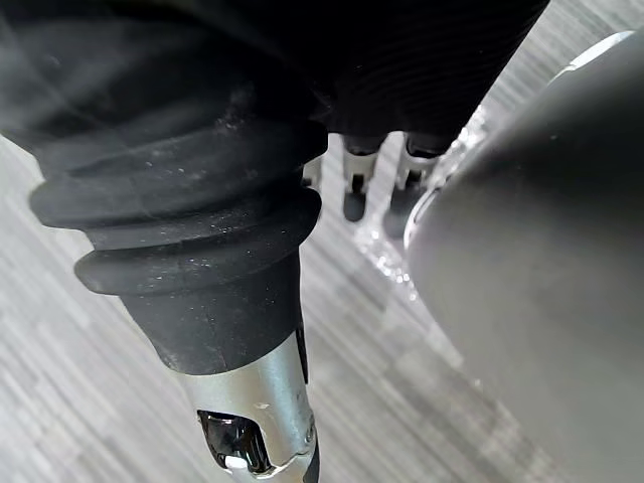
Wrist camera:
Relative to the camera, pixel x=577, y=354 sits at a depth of 118 millimeters.
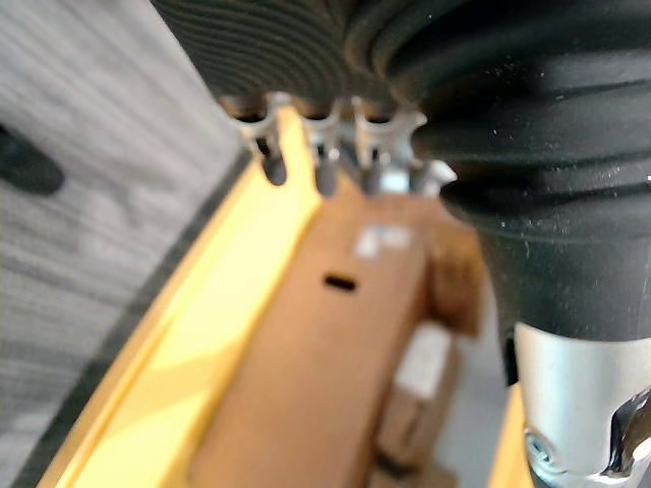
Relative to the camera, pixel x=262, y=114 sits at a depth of 119 millimeters.
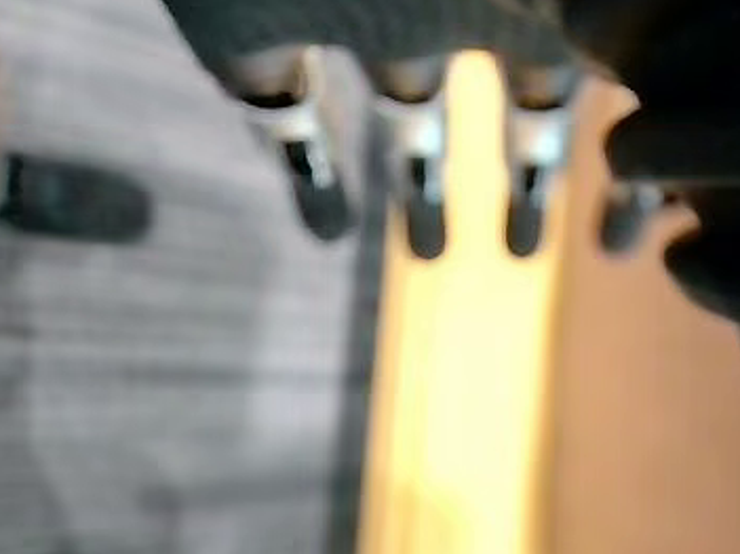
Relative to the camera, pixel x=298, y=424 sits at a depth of 657 millimeters.
